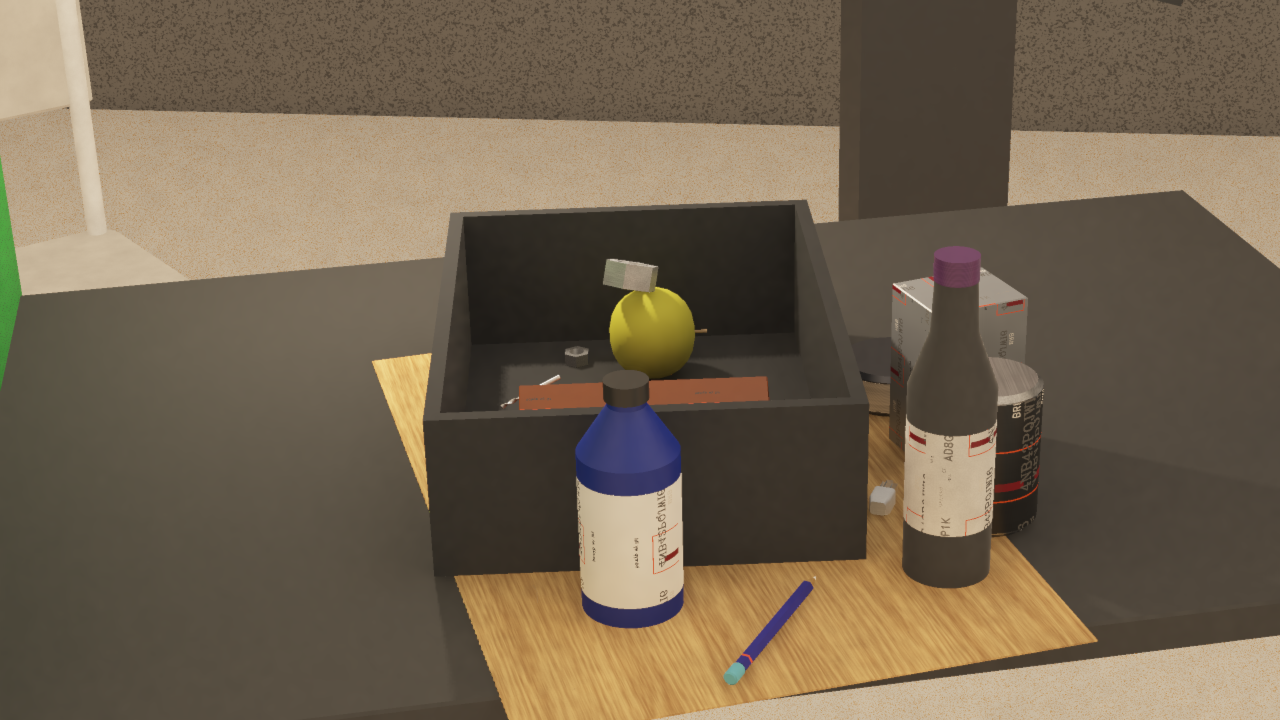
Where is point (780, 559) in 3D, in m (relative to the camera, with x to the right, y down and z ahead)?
(0.098, 0.138, 1.484)

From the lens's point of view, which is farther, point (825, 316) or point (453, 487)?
point (825, 316)

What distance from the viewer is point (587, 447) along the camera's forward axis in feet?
4.528

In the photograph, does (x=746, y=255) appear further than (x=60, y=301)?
No

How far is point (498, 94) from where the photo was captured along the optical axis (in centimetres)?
502.6

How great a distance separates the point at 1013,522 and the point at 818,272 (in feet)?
0.872

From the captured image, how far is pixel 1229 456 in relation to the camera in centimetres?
161.6

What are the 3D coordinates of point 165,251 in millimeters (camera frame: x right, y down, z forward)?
(-958, -219, 4315)

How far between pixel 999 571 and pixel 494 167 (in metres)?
3.364

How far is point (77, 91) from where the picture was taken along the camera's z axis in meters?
3.014

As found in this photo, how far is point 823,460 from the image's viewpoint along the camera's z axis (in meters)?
1.453

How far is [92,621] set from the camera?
1440 millimetres

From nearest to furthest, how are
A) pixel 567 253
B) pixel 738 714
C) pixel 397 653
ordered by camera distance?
pixel 397 653 → pixel 567 253 → pixel 738 714

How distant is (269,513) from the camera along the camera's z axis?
1574 millimetres

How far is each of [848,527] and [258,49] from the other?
3.842 m

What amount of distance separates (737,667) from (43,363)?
2.539 ft

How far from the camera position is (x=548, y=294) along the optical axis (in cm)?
181.7

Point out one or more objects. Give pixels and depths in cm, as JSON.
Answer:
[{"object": "bottle", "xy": [950, 435], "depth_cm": 140.0}, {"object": "plug", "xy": [883, 498], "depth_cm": 153.7}]
